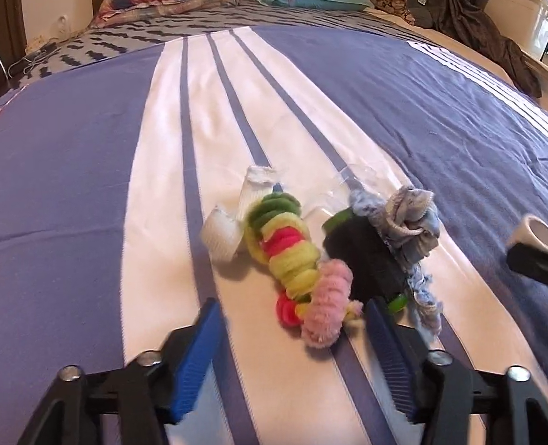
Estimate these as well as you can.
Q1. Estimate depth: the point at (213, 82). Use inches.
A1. 12.6 inches

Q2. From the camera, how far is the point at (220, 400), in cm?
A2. 10.2 centimeters

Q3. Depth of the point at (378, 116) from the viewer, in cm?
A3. 26.3 centimeters

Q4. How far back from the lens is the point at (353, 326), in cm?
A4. 12.5 centimeters

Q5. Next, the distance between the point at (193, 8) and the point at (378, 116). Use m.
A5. 1.130 meters

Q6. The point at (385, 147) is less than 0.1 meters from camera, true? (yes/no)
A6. No

